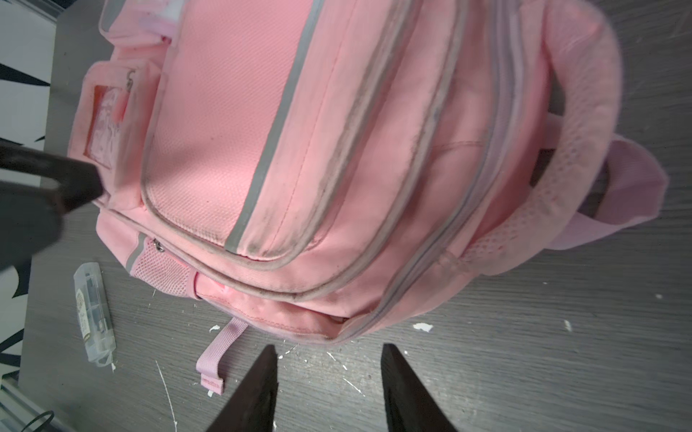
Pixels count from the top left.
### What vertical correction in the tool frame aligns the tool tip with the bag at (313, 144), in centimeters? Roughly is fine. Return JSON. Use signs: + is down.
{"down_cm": -6}

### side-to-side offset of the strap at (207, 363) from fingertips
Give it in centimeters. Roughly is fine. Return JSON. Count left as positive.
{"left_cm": 12}

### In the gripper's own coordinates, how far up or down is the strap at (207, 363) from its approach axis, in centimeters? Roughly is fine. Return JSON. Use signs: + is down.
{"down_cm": 13}

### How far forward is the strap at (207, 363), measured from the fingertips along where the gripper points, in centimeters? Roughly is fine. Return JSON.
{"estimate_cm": 9}

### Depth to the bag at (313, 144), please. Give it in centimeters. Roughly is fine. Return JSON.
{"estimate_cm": 12}

